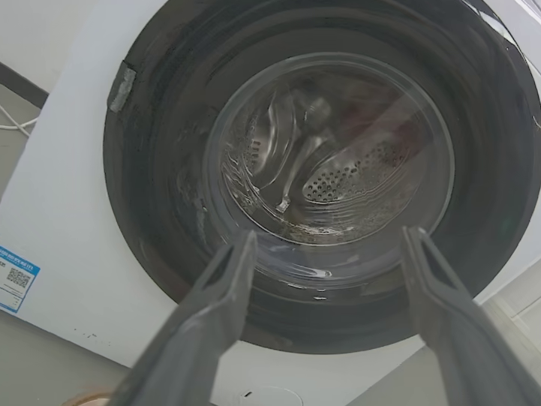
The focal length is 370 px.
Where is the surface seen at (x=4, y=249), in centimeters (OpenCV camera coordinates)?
(-35.3, 6.3, 54.8)

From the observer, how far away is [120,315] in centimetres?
58.3

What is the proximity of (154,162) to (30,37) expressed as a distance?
844 millimetres

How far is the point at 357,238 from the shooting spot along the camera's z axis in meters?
0.54

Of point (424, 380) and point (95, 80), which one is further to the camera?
point (424, 380)

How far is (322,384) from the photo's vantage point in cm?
62.0

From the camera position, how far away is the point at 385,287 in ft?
1.62

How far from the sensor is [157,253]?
0.48m

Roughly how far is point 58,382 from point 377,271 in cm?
50.5

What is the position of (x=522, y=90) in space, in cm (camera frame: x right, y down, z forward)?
(25.3, -11.5, 33.9)

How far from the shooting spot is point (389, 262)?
1.647ft

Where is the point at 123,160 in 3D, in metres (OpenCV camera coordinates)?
(-0.155, -0.044, 0.429)

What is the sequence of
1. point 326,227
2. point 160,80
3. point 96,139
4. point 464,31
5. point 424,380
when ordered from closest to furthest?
point 464,31, point 160,80, point 96,139, point 326,227, point 424,380

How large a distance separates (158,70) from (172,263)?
0.23 meters

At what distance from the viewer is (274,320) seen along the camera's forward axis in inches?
20.33

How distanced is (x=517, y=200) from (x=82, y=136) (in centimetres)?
50.5

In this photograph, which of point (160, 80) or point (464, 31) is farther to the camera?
point (160, 80)

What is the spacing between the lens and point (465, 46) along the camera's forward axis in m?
0.34

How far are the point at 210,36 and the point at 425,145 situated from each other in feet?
0.88

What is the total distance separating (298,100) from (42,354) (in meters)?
0.55

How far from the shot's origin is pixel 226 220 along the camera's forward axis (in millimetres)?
513

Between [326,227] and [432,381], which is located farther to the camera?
[432,381]

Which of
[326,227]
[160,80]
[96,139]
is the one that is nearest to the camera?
[160,80]
